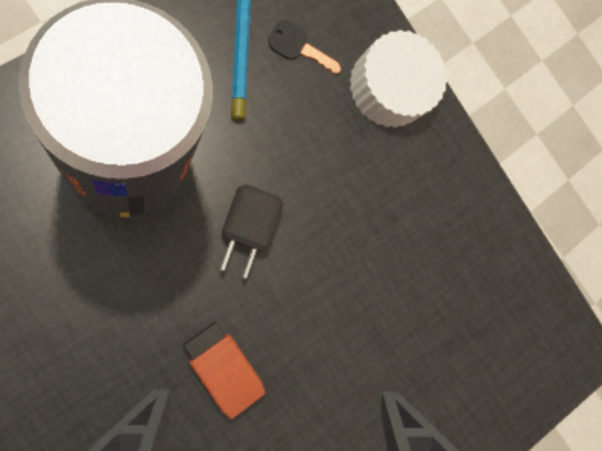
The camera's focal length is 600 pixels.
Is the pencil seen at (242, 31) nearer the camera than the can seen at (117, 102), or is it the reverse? the can
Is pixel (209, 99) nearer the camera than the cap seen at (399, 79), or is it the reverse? pixel (209, 99)
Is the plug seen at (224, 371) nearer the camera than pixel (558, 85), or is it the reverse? the plug seen at (224, 371)
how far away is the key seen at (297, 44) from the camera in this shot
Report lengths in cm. roughly 35.0 cm
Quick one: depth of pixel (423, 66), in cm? roughly 34.7 cm
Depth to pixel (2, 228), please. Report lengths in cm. roughly 30.1 cm
